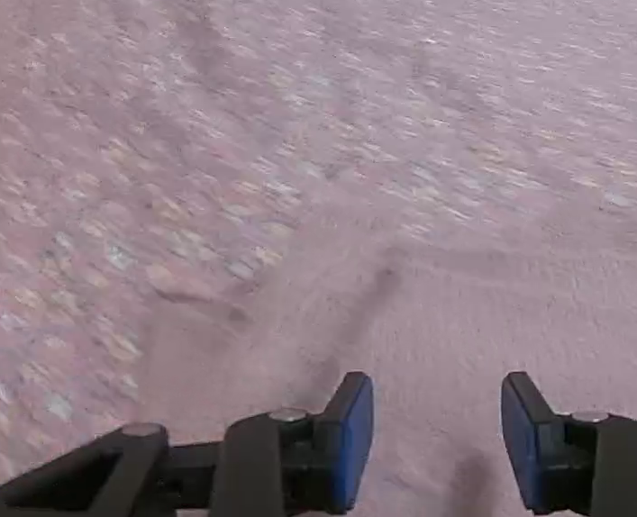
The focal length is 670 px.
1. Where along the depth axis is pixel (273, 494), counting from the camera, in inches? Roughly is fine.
about 3 inches
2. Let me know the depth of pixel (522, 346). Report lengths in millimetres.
about 218 millimetres
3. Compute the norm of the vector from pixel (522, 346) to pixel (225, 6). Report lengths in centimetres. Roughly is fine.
about 28 centimetres
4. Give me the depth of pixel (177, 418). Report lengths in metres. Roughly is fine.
about 0.19 metres
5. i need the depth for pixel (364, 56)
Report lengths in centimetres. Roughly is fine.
about 36 centimetres
